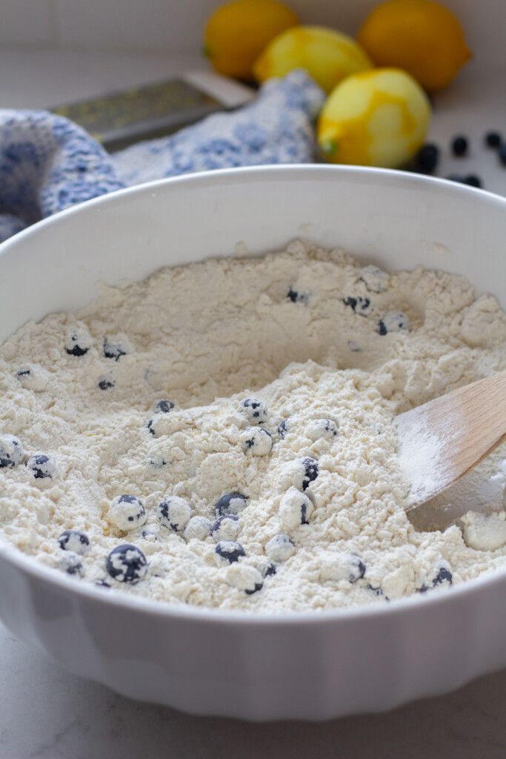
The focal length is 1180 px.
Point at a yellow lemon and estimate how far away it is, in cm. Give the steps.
Position in the image: (313, 55)
Edges: (258, 58), (367, 57)
Span in pixels = √((367 - 258)² + (58 - 57)²) = 109 px
Physical span ≈ 7.2 cm
Distance from the camera = focal length · physical span / span in pixels = 1180 · 7.2 / 109 = 77.9 cm
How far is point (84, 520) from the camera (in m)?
0.508
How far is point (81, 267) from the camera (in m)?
0.580
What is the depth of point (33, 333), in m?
0.568
